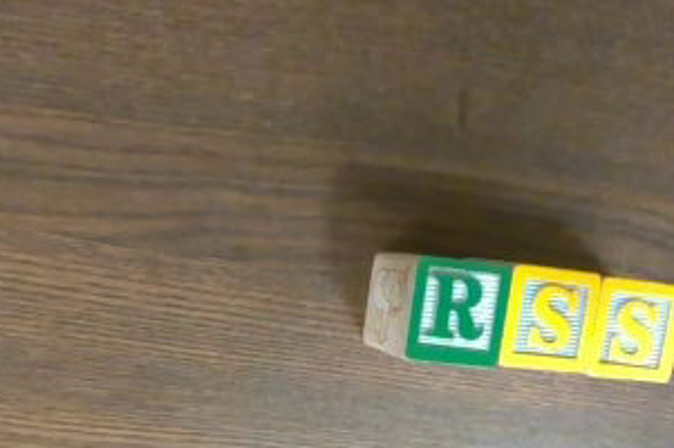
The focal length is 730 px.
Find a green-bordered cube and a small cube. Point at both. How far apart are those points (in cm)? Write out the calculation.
Green-bordered cube: at (437, 308), depth ≈ 20.5 cm
Small cube: at (641, 308), depth ≈ 22.0 cm
Offset across the image ≈ 6.6 cm
Depth offset = 22.0 - 20.5 = 1.5 cm
Straight-line distance = √(offset across the image² + depth offset²) = √(6.6² + 1.5²) = 6.8 cm
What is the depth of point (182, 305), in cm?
22.1
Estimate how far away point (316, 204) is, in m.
0.23
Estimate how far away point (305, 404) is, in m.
0.23
